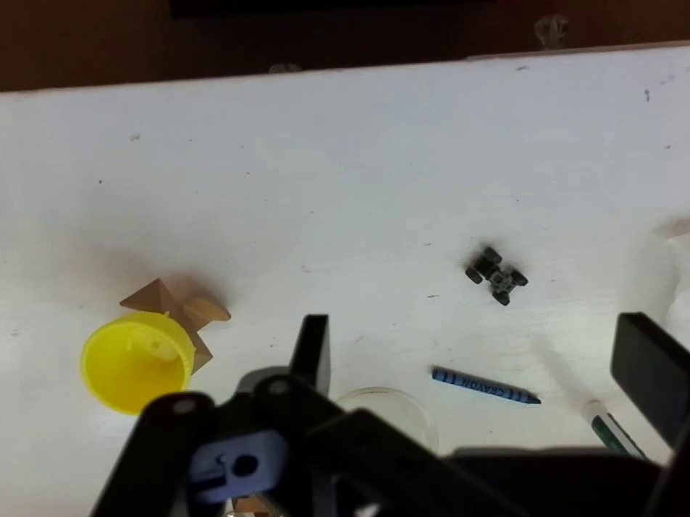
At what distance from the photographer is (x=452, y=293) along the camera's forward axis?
36.8cm

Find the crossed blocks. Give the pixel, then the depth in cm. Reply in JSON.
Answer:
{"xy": [206, 312], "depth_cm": 35.7}

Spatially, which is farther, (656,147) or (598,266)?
(598,266)

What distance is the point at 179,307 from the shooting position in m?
0.35

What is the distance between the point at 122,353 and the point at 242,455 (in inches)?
9.29

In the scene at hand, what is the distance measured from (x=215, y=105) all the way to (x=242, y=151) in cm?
3.2

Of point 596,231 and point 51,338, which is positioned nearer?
point 596,231

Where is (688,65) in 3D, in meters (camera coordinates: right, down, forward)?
(0.216, -0.122, 0.324)

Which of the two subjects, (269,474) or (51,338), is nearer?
(269,474)

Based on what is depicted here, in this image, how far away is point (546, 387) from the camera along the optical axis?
1.274 ft

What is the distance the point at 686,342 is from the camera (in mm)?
371

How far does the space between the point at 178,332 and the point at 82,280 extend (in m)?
0.10

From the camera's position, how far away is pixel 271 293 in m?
0.37

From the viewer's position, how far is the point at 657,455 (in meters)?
0.41

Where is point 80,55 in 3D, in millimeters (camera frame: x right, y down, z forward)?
(-567, -437, 1181)

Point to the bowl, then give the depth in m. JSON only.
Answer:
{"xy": [136, 363], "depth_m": 0.327}

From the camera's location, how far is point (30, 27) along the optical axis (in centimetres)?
117.3

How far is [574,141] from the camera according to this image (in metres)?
0.34

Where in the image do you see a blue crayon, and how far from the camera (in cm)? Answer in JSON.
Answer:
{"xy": [486, 386], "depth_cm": 38.4}

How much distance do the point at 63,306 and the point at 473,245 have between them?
0.28 m
